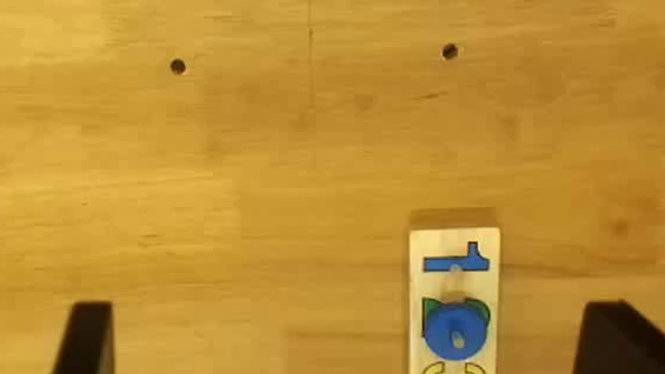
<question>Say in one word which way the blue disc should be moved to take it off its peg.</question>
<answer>Upward</answer>
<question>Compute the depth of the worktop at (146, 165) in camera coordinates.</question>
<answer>Roughly 54.0 cm from the viewpoint.</answer>
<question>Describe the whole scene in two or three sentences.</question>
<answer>The camera looks at a light brown wooden surface with visible grain and two small dark holes. Near the bottom, right of centre, a pale wooden toy board with colourful numbers and pegs holds a blue disc. Dark gripper fingers show at the lower left and lower right.</answer>
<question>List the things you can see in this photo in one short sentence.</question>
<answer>A wooden surface with two dark holes, a pale wooden board with painted numbers and pegs, a blue disc on a peg, and two dark gripper fingers.</answer>
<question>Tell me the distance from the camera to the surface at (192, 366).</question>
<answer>Approximately 58.2 cm.</answer>
